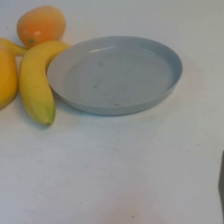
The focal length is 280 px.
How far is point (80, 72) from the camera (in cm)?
37.6
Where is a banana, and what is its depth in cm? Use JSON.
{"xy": [33, 83], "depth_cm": 31.7}
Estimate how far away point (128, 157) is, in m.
0.273
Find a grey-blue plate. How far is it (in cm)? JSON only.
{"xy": [171, 77], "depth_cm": 36.3}
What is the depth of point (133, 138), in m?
0.293
